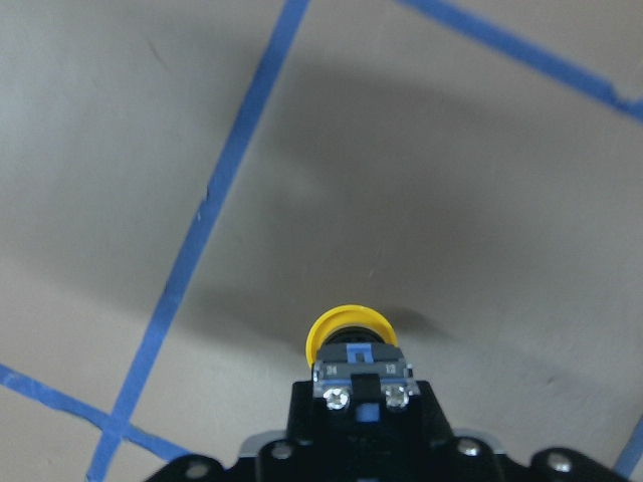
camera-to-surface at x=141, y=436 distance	23.2 cm
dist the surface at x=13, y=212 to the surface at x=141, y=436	12.6 cm
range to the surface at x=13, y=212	22.3 cm
